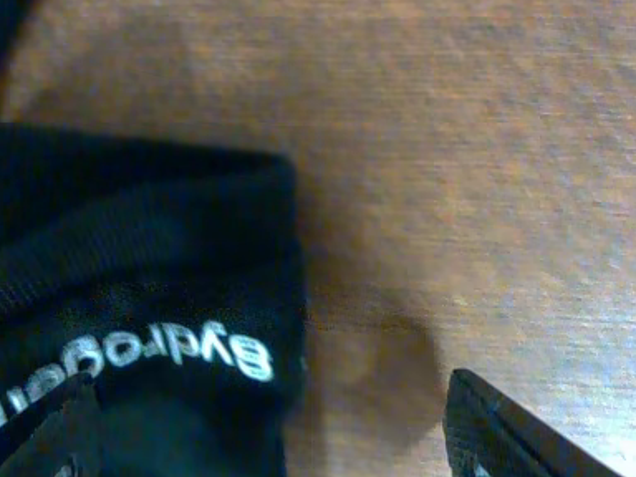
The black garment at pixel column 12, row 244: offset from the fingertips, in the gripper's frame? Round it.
left by 4 cm, up by 3 cm, forward by 1 cm
